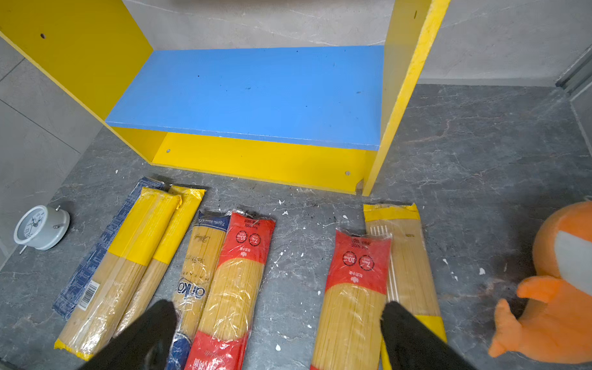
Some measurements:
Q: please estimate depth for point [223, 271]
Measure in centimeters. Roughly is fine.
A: around 35 cm
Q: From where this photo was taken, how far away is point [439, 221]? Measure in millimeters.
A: around 389 mm
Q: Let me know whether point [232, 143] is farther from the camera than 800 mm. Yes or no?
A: no
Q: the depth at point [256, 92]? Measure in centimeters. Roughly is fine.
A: around 37 cm
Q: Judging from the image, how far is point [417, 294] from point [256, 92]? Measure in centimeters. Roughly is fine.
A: around 38 cm
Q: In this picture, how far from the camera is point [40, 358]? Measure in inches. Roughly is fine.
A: around 13 in
